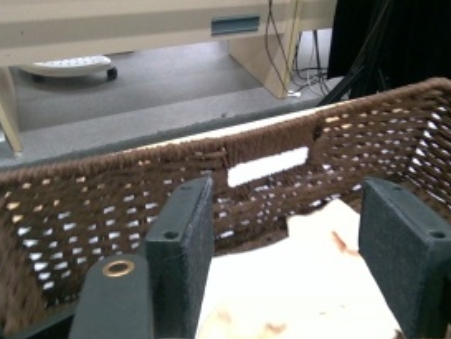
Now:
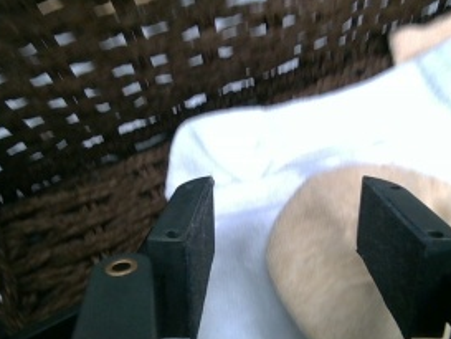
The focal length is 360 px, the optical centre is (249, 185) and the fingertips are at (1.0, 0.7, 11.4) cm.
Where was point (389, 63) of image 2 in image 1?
[286, 234]
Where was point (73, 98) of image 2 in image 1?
[102, 237]
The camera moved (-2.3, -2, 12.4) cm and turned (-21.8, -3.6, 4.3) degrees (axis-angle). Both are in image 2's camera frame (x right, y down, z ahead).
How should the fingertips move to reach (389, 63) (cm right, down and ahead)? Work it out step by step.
Same point in image 1: (286, 234)
Lens distortion: small
With the camera's turn undone = (286, 234) rotated by (21.8, 3.6, -4.3) degrees = (309, 91)
Shift in x = 309 - 389 = -80 px
Pixels from centre = 309 - 249 = 60 px
Depth = (focal length * move right - pixels from centre * move ahead) / shift = (360 * (-2.3) - 60 * 12.4) / (-80) = (-828 - 744) / (-80) = -1572 / (-80) = 19.6 cm
Right of the camera = (x - centre x) * depth / focal length = (389 - 249) * 19.6 / 360 = 7.6 cm
Down from the camera = (y - centre y) * depth / focal length = (63 - 185) * 19.6 / 360 = -6.6 cm
Offset = (right, down, depth) - fingertips = (7.6, -6.6, 19.6) - (1.0, 0.7, 11.4) = (6.6, -7.3, 8.2) cm
Between the fingers? no
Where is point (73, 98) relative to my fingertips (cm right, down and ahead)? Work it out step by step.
Same point in image 1: (102, 237)
Lens distortion: small
With the camera's turn undone = (102, 237) rotated by (21.8, 3.6, -4.3) degrees = (125, 109)
Shift in x = 125 - 73 = 52 px
Pixels from centre = 125 - 249 = -124 px
Depth = (focal length * move right - pixels from centre * move ahead) / shift = (360 * (-2.3) - (-124) * 12.4) / 52 = (-828 - (-1537.6)) / 52 = 709.6 / 52 = 13.6 cm
Right of the camera = (x - centre x) * depth / focal length = (73 - 249) * 13.6 / 360 = -6.6 cm
Down from the camera = (y - centre y) * depth / focal length = (98 - 185) * 13.6 / 360 = -3.3 cm
Offset = (right, down, depth) - fingertips = (-6.6, -3.3, 13.6) - (1.0, 0.7, 11.4) = (-7.6, -4.0, 2.2) cm
Between the fingers? no
